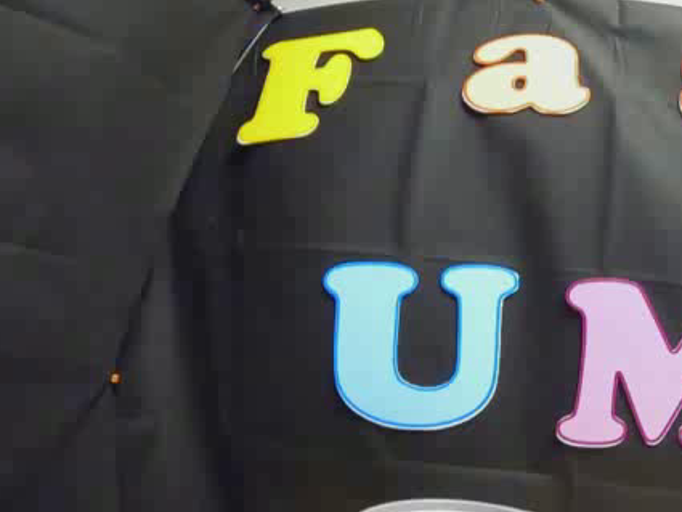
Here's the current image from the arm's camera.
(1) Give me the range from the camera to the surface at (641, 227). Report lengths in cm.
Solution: 72.5 cm
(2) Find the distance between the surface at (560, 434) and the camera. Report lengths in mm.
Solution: 672 mm
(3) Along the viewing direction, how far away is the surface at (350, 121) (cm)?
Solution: 97.5 cm
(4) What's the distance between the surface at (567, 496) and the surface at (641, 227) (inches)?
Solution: 20.1 in
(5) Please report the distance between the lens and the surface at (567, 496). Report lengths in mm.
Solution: 639 mm
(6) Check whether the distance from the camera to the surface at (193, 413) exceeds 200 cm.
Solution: No
